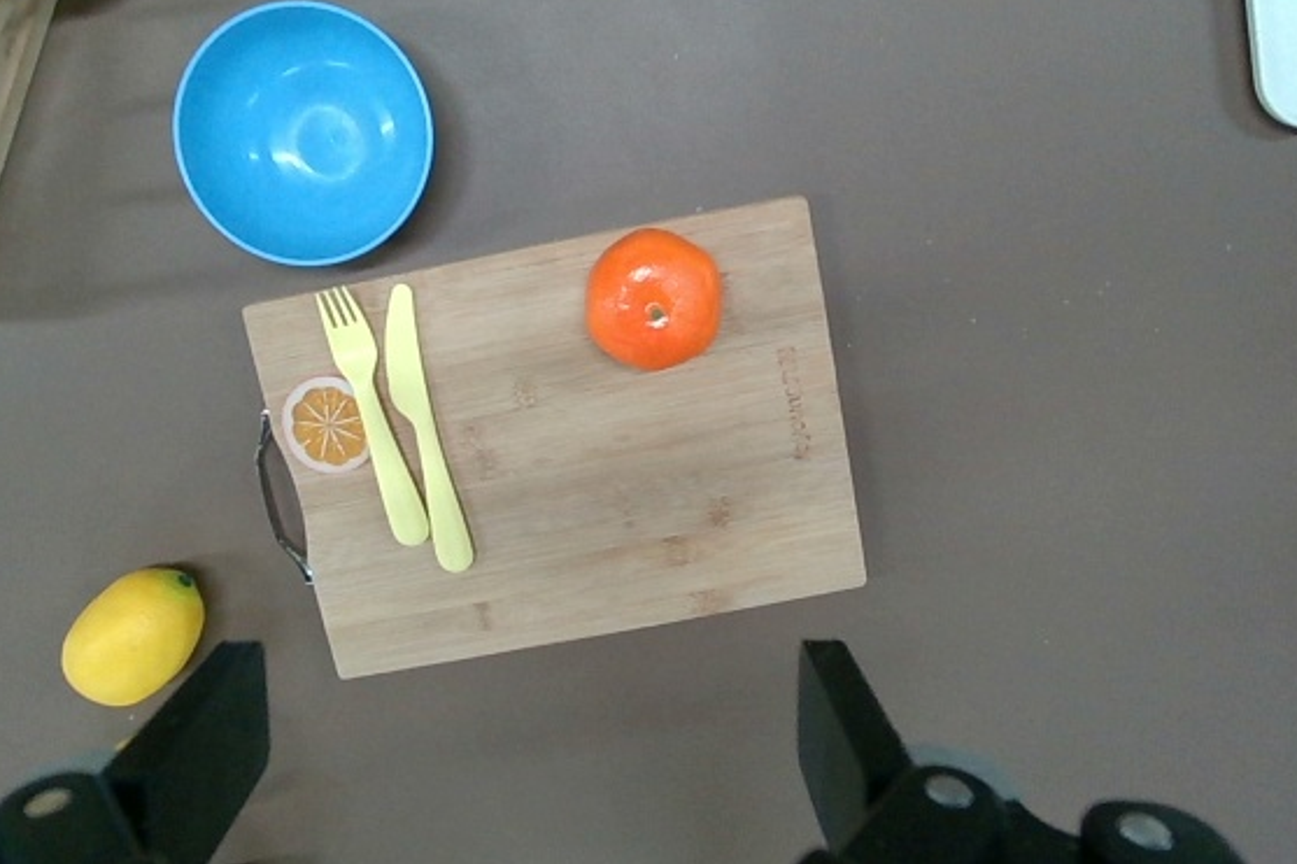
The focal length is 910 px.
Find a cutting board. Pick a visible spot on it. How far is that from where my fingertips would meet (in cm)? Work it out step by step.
Where the fingertips would meet: at (535, 661), depth ≈ 16.4 cm
Cutting board: at (634, 497), depth ≈ 53.4 cm
Ahead = object depth - fingertip depth = 53.4 - 16.4 = 37.0 cm
Right of the fingertips ≈ 3.5 cm
Down from the fingertips ≈ 4.2 cm
Distance = √(ahead² + right² + down²) = √(37.0² + 3.5² + 4.2²) = 37.4 cm
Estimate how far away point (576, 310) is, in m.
0.517
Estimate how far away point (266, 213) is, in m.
0.492
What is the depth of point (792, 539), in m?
0.536
